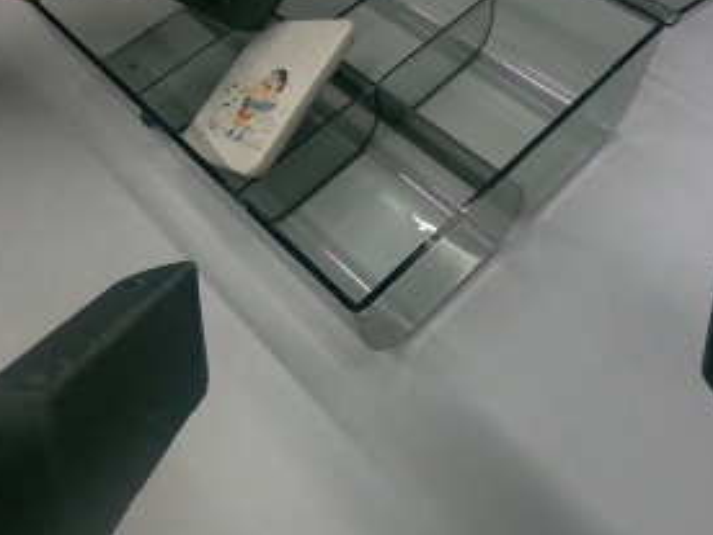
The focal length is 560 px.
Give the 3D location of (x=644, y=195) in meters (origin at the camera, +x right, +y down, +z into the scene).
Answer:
(0.095, -0.024, 0.177)

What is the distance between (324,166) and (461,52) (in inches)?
2.66

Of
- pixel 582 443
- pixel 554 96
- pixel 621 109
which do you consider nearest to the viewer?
pixel 582 443

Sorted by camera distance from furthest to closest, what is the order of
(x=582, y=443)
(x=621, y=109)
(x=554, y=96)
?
(x=554, y=96) > (x=621, y=109) > (x=582, y=443)

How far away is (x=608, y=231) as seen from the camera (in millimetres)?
174

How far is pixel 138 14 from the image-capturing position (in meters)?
0.25

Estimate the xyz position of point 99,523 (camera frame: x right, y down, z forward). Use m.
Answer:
(-0.030, 0.030, 0.070)

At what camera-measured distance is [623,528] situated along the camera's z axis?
13.9 centimetres

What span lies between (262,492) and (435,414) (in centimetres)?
5.2

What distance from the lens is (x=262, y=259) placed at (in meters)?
0.19

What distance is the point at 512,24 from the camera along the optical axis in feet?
0.71

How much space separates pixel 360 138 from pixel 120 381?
0.457 ft

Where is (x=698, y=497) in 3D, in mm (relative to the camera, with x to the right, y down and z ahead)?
(88, 59, 138)

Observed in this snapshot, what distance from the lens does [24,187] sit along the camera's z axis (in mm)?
218

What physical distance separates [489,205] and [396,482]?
0.08 meters

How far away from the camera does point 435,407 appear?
0.522ft

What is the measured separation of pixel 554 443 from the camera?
150 millimetres

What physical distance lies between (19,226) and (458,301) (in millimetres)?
159

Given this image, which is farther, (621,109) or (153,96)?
(153,96)

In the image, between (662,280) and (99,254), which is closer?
(662,280)

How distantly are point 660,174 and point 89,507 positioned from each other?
0.601 ft

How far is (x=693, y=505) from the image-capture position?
5.42 inches

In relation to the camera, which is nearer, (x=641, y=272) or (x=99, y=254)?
(x=641, y=272)
